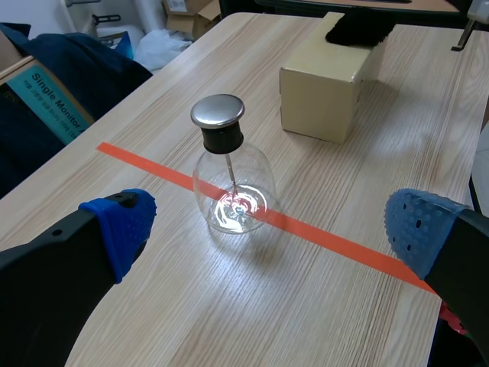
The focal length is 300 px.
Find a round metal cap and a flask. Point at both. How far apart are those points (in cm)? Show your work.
Round metal cap: at (218, 111), depth ~ 26.6 cm
Flask: at (233, 179), depth ~ 30.9 cm
Offset in the image plane ~ 6.0 cm
Depth offset = 30.9 - 26.6 = 4.3 cm
Straight-line distance = sqrt(offset in the image plane**2 + depth offset**2) = sqrt(6.0**2 + 4.3**2) = 7.4 cm
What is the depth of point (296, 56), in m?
0.399
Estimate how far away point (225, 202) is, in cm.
32.3
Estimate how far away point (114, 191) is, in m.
0.443
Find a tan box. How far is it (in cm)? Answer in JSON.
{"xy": [323, 76], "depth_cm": 36.7}
